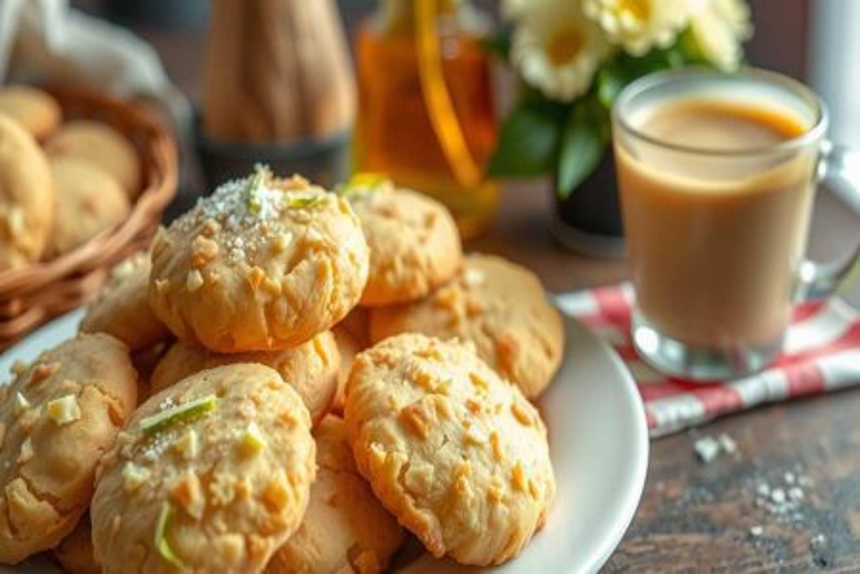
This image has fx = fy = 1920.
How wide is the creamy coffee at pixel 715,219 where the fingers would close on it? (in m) ~0.067 m
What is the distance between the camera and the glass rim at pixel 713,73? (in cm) ~72.0 cm
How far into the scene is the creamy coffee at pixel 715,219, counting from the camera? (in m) ~0.681 m
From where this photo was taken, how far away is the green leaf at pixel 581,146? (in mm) ~769 mm
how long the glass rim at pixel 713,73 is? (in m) ~0.079 m
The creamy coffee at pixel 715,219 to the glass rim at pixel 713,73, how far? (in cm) ~6.9 cm
